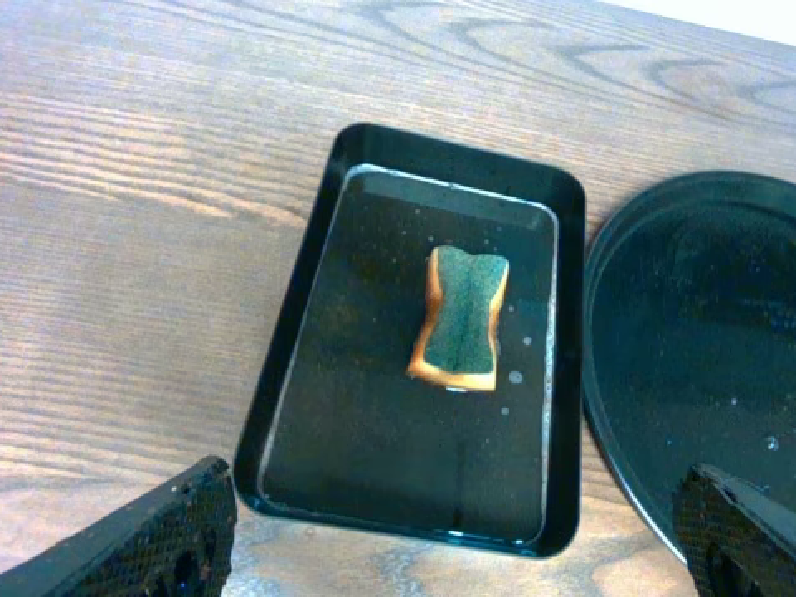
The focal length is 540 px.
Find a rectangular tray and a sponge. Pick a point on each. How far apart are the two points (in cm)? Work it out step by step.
Rectangular tray: at (380, 453), depth ≈ 32.4 cm
Sponge: at (455, 354), depth ≈ 33.4 cm
Offset in the image plane ≈ 7.4 cm
Depth offset = 33.4 − 32.4 = 1.0 cm
Straight-line distance = √(offset in the image plane² + depth offset²) = √(7.4² + 1.0²) = 7.5 cm
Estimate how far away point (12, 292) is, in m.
0.328
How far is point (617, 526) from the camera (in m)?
0.334
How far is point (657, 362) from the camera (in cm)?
38.9
